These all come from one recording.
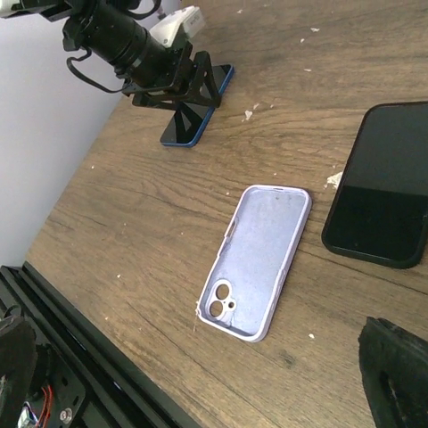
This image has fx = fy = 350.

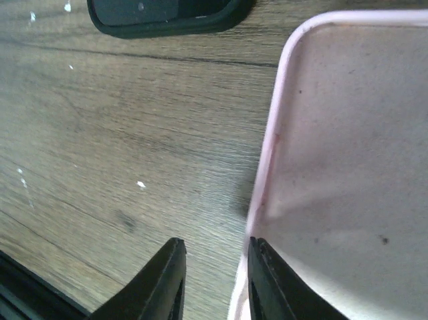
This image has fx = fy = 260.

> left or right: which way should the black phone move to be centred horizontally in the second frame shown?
right
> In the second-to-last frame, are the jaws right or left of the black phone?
left
